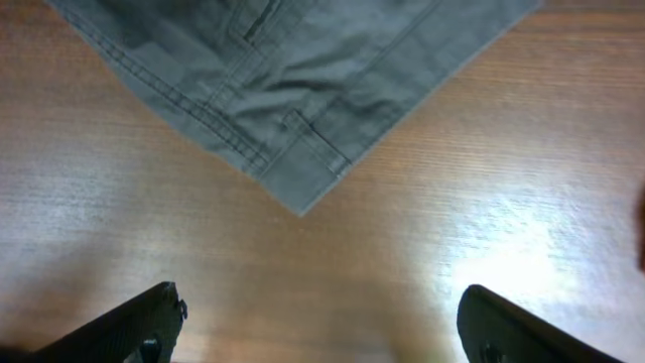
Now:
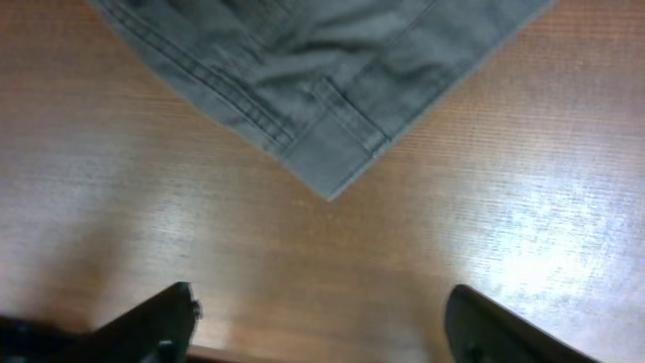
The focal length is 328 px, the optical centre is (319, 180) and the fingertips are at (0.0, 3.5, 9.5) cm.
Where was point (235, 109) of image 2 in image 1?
[216, 136]
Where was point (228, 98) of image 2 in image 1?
[211, 127]
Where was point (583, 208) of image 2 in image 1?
[512, 218]
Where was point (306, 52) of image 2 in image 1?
[279, 90]
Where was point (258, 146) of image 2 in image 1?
[237, 169]
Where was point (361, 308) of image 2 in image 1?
[332, 315]
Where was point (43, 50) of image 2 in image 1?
[35, 81]
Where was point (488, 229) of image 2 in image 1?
[438, 238]
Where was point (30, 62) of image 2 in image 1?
[21, 91]
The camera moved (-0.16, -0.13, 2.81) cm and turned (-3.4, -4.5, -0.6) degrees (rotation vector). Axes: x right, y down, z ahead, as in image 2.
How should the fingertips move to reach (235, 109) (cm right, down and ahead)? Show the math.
Same point in image 1: (216, 136)
Lens distortion: small
Without the rotation = (216, 136) rotated by (3.4, 4.5, 0.6) degrees = (243, 116)
Shift in x = 243 - 235 = 8 px, too small to triangulate
Depth by eye ~ 20.3 cm
Right of the camera = (x - centre x) * depth / focal length = (235 - 319) * 20.3 / 328 = -5.2 cm
Down from the camera = (y - centre y) * depth / focal length = (109 - 180) * 20.3 / 328 = -4.4 cm
Offset = (right, down, depth) - fingertips = (-5.2, -4.4, 20.3) - (0.0, 3.5, 9.5) = (-5.2, -7.9, 10.8) cm
Between the fingers? no
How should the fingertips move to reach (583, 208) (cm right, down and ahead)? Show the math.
Same point in image 1: (512, 218)
Lens distortion: small
Without the rotation = (512, 218) rotated by (3.4, 4.5, 0.6) degrees = (547, 202)
Shift in x = 547 - 583 = -36 px
Pixels from centre = 547 - 319 = 228 px
Depth = (focal length * move right - pixels from centre * move ahead) / shift = (328 * (-0.16) - 228 * 2.81) / (-36) = (-52.48 - 640.68) / (-36) = -693.16 / (-36) = 19.3 cm
Right of the camera ~ 15.7 cm
Down from the camera ~ 1.7 cm
Offset = (right, down, depth) - fingertips = (15.7, 1.7, 19.3) - (0.0, 3.5, 9.5) = (15.7, -1.8, 9.8) cm
Between the fingers? no
